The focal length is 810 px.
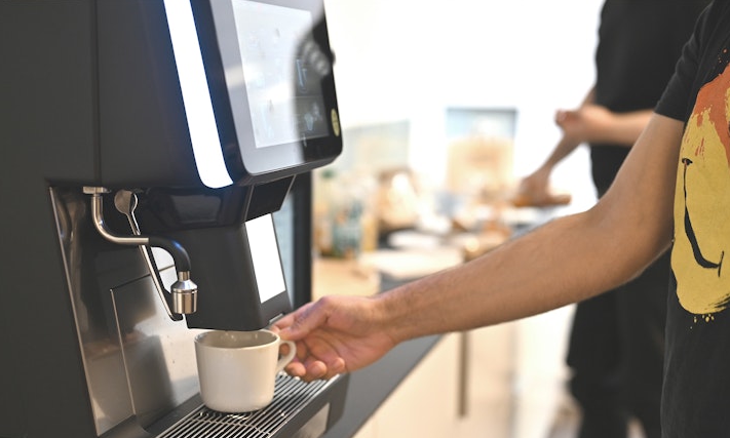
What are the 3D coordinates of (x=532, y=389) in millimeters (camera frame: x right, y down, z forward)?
(596, 607, 2889)

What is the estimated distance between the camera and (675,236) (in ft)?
2.89

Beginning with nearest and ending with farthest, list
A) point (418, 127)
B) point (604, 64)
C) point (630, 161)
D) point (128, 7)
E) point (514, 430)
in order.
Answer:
1. point (128, 7)
2. point (630, 161)
3. point (604, 64)
4. point (514, 430)
5. point (418, 127)

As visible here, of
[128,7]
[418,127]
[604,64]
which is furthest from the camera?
[418,127]

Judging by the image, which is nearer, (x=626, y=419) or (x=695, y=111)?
(x=695, y=111)

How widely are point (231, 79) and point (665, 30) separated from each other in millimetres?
1560

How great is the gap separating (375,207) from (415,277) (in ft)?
1.81

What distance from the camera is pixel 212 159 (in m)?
0.70

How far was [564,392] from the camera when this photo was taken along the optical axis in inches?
128

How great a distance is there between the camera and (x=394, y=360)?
1324 millimetres

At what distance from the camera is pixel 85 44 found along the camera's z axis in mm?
698

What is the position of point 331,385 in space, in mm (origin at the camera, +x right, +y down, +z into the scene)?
(-43, 210, 1025)

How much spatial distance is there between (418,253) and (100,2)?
1.63m

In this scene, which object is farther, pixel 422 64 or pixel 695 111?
pixel 422 64

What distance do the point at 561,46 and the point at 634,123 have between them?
1.49m

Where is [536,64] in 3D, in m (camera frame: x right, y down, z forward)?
(0.73, -0.66, 3.45)

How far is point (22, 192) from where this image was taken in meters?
0.74

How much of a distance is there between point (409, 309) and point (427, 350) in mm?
373

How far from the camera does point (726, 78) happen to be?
822 millimetres

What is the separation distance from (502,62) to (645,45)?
1.53m

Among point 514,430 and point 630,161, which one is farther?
point 514,430

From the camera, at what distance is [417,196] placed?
110 inches

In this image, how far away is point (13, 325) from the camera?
2.54 feet
